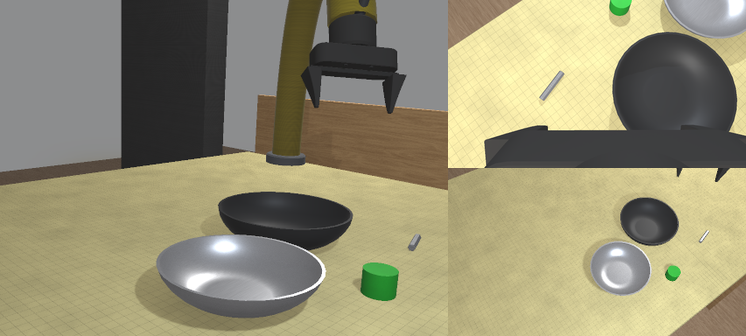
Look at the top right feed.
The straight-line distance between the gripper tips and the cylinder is 0.229 m.
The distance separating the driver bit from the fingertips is 0.179 m.
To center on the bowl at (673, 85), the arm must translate right.
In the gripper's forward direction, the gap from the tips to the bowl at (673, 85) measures 0.171 m.
